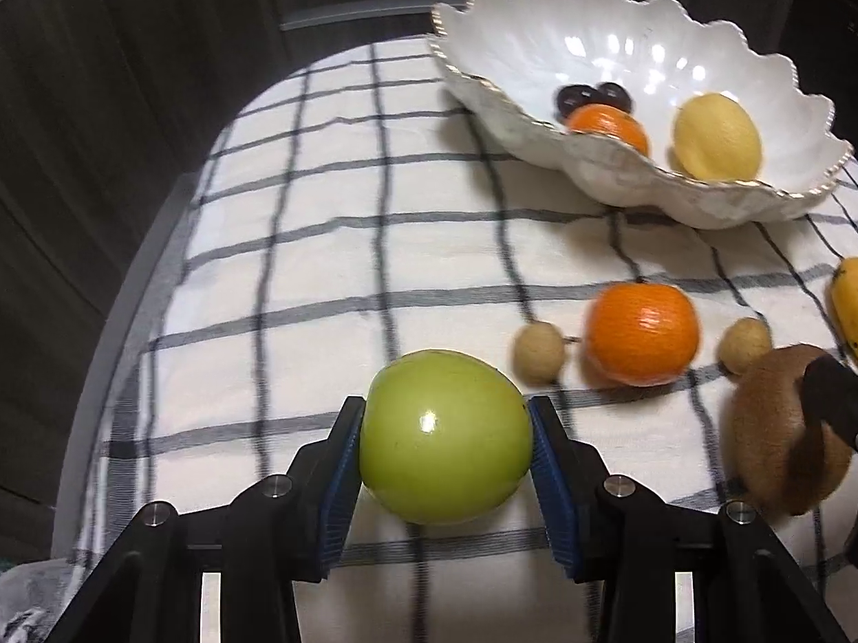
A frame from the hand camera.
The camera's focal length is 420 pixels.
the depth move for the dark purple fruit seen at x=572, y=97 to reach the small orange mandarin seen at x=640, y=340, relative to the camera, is closer
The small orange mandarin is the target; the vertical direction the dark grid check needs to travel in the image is down.
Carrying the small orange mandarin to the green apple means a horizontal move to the left in the frame.
